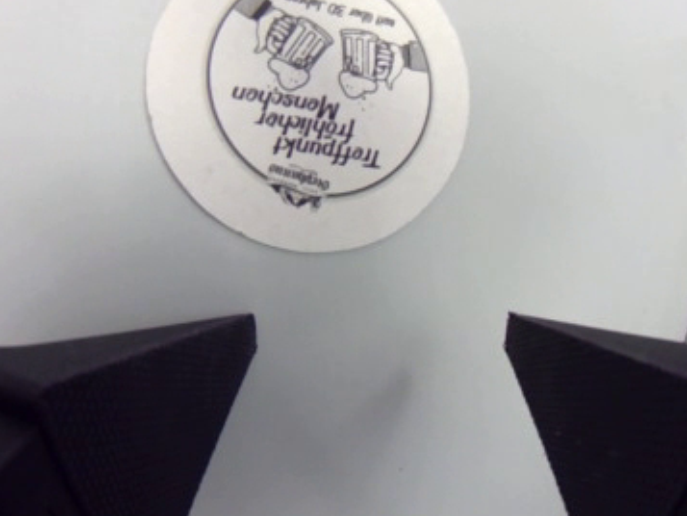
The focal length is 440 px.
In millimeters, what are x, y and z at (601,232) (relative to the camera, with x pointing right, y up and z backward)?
(117, 9, -175)

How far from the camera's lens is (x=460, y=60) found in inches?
5.38

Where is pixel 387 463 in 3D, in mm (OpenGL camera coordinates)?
(15, -74, -145)

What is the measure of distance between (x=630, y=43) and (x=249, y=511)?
27.5 cm

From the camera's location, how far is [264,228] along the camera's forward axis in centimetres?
12.0

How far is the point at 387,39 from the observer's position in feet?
0.412

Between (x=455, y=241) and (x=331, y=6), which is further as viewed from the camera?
(x=455, y=241)

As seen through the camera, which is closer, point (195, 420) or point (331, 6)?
point (195, 420)

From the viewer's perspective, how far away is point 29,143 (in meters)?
0.092

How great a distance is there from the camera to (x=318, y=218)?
12.5 cm

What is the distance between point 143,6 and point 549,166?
155 mm

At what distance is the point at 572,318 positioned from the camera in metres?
0.173

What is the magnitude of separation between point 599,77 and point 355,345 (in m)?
0.163

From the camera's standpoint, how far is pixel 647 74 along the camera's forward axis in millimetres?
184

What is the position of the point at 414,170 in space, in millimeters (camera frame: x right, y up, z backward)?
(22, 27, -135)

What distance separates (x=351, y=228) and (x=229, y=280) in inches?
1.51

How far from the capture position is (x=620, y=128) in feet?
0.574

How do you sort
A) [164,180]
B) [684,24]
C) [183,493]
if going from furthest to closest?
[684,24]
[164,180]
[183,493]

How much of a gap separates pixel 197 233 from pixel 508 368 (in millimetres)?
125

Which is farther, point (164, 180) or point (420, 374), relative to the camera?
point (420, 374)

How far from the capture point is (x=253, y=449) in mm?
126

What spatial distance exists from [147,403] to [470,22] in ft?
0.499

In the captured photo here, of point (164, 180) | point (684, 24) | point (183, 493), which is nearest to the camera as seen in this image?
point (183, 493)
